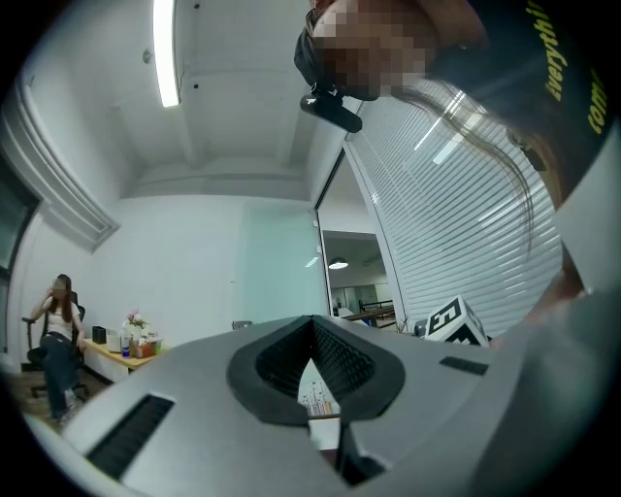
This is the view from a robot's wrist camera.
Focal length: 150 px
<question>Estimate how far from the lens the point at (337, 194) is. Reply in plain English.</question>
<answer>Along the camera's viewing axis, the point at (337, 194) is 7.6 feet out.</answer>
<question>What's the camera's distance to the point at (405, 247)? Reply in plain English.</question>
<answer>In camera coordinates, the point at (405, 247) has a depth of 2.0 feet.</answer>
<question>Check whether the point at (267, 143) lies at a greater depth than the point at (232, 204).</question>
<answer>yes</answer>
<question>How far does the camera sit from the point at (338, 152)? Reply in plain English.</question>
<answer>From the lens, the point at (338, 152) is about 4.2 feet away.</answer>
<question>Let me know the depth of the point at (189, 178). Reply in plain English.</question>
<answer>Seen from the camera, the point at (189, 178) lies at a depth of 5.9 feet.</answer>
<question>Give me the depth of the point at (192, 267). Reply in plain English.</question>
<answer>The range from the camera to the point at (192, 267) is 4.3 feet.</answer>
